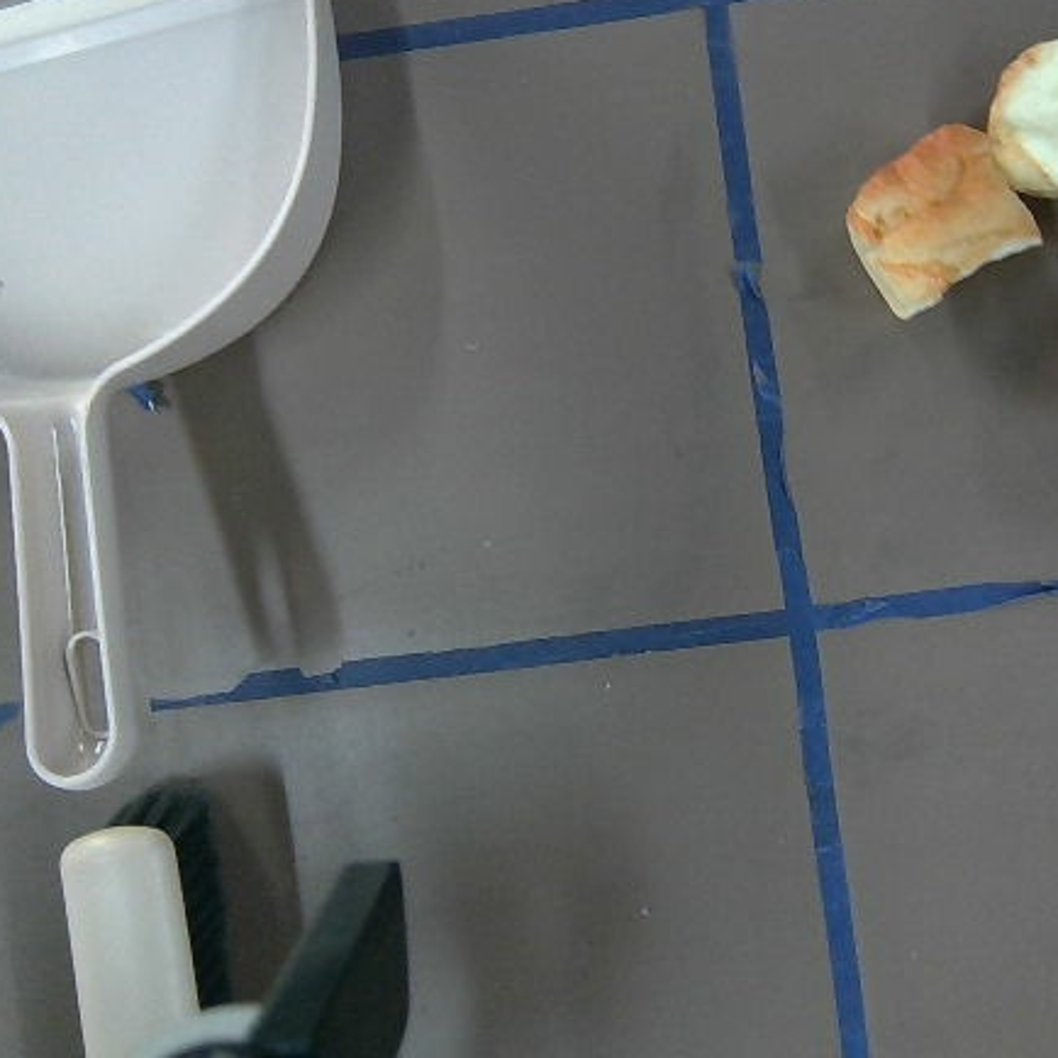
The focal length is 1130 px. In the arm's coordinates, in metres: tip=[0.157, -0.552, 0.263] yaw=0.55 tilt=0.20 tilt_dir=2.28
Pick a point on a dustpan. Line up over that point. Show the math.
Dustpan: at (106, 157)
Going straight down, the gripper lands at: (719, 701)
Offset right in the picture ≈ -0.230 m
Offset up in the picture ≈ 0.210 m
Picture right, in the arm's axes = (cos(yaw), sin(yaw)) = (cos(0.55), sin(0.55)) = (0.853, 0.523)
Picture up, in the arm's axes = (-sin(yaw), cos(yaw)) = (-0.523, 0.853)
Move = offset right * picture right + offset up * picture up = -0.230 * (0.853, 0.523) + 0.210 * (-0.523, 0.853) = (-0.306, 0.059) m
New position = tip + move = (0.157, -0.552) + (-0.306, 0.059) = (-0.149, -0.493) m
Length of the move = sqrt((-0.306)^2 + 0.059^2) = 0.312 m
Lined up before the move (within 0.02 m)? 0.312 >= 0.02, so no
